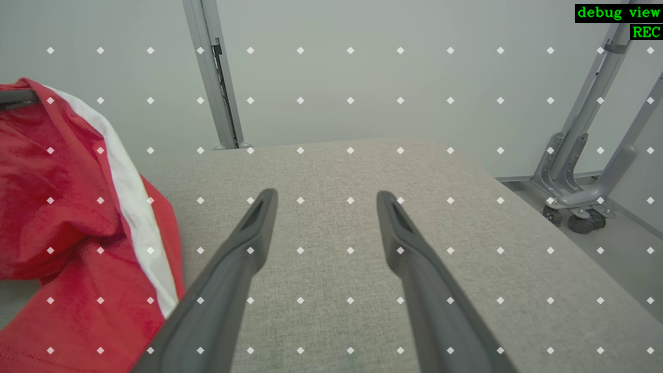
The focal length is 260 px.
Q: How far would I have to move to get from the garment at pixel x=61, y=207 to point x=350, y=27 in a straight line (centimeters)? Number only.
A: 61.3
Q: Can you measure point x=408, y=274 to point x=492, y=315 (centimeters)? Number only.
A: 15.4
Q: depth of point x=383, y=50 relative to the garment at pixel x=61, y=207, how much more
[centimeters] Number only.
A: 43.7
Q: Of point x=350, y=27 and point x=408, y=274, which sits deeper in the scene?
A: point x=350, y=27
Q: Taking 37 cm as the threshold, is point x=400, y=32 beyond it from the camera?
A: Yes
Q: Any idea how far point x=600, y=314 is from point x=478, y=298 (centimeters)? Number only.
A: 9.0
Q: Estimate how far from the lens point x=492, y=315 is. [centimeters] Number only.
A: 17.8
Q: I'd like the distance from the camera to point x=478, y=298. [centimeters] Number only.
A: 18.8
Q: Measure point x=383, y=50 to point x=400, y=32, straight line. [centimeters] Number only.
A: 5.6
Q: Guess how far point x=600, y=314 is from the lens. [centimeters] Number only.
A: 17.5
